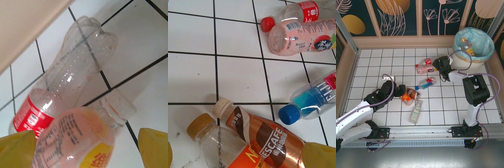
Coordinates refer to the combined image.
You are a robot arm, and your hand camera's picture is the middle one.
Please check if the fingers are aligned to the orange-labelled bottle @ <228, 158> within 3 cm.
no

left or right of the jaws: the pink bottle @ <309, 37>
Confirmed: right.

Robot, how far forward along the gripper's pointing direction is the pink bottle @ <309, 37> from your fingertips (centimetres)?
25.3 cm more.

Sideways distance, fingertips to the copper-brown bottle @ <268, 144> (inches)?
Roughly 1.7 in right for the copper-brown bottle @ <268, 144>.

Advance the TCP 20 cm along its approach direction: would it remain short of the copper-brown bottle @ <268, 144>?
no

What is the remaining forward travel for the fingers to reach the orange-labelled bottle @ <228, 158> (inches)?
The orange-labelled bottle @ <228, 158>: 2.4 in.

